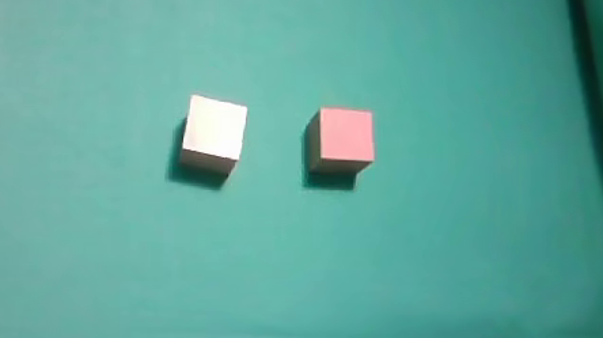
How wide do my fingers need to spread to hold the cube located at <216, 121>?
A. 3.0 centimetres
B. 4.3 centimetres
A
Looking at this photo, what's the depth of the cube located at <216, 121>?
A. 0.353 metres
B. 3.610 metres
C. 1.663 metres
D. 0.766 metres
A
